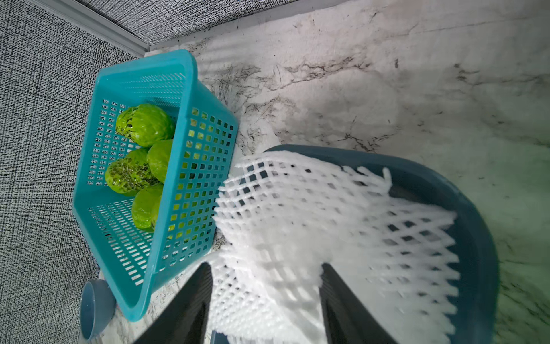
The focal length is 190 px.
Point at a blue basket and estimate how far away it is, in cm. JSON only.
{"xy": [140, 258], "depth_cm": 27.5}
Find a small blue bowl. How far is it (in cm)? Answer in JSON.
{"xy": [98, 302], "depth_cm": 44.1}
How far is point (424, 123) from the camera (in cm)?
15.7
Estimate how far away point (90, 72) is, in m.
0.518
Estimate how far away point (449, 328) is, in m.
0.089
